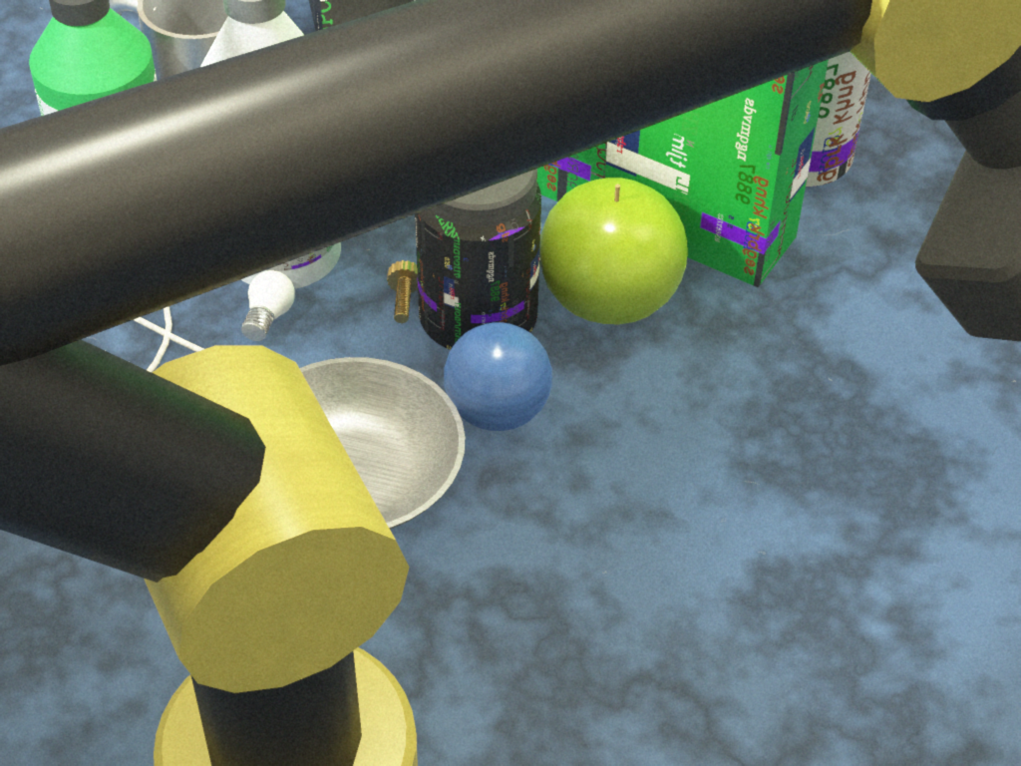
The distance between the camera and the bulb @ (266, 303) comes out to 94 centimetres.
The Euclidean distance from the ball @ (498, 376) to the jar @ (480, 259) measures 6 centimetres.
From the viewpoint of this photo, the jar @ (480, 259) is 88 centimetres away.
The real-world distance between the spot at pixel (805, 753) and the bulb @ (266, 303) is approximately 36 centimetres.
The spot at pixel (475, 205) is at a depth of 86 centimetres.
